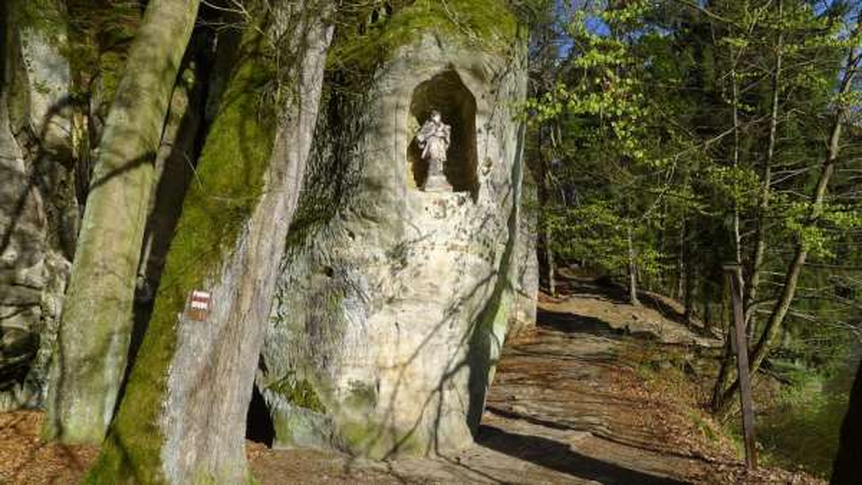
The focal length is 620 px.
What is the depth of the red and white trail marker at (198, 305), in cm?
449.6
